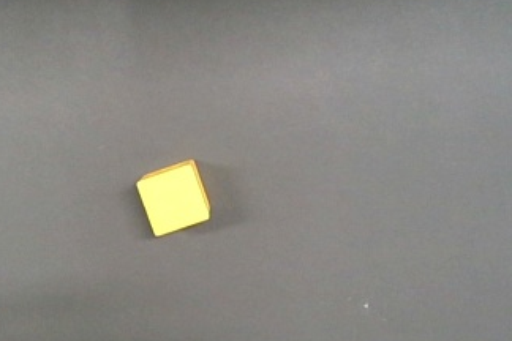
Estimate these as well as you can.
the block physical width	5.2 centimetres
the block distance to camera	51.8 centimetres
